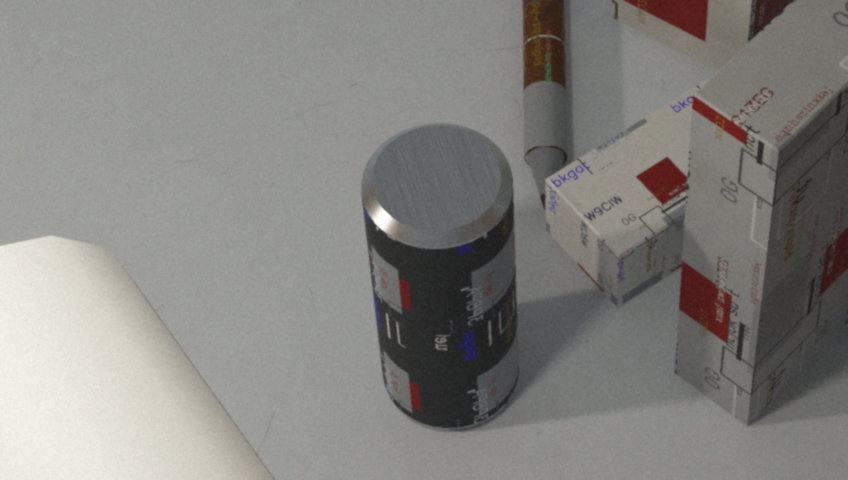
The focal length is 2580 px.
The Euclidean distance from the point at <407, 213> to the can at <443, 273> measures 0.026 meters.
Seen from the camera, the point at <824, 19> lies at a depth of 0.868 meters.
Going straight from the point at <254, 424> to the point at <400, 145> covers 0.152 meters.
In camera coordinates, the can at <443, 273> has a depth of 0.898 meters.
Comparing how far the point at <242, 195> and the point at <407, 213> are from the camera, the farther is the point at <242, 195>.
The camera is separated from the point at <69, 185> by 1.067 meters.
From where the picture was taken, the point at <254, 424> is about 0.999 meters away.
